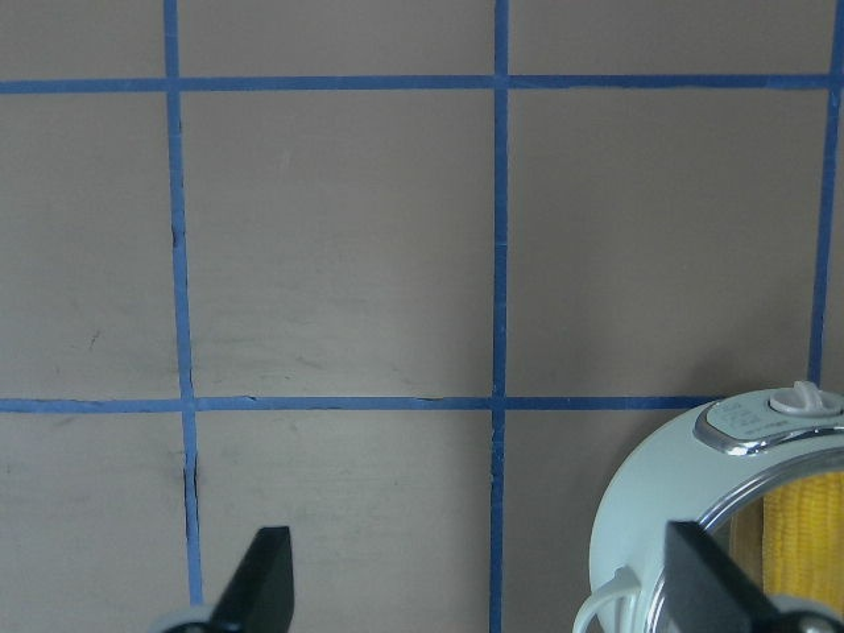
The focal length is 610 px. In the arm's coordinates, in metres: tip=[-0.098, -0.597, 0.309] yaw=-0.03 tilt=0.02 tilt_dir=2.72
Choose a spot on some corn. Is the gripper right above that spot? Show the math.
Corn: pixel (805, 511)
Spot straight below the gripper: (449, 354)
Error right in the picture ≈ 0.220 m
Error up in the picture ≈ -0.085 m
Picture right, in the arm's axes = (cos(yaw), sin(yaw)) = (cos(-0.03), sin(-0.03)) = (1.000, -0.030)
Picture up, in the arm's axes = (-sin(yaw), cos(yaw)) = (0.030, 1.000)
Move = error right * picture right + error up * picture up = 0.220 * (1.000, -0.030) + (-0.085) * (0.030, 1.000) = (0.217, -0.092) m
Target = tip + move = (-0.098, -0.597) + (0.217, -0.092) = (0.119, -0.689) m
Length of the move = sqrt(0.217^2 + (-0.092)^2) = 0.236 m
Lined up (within 0.02 m)? 0.236 >= 0.02, so no
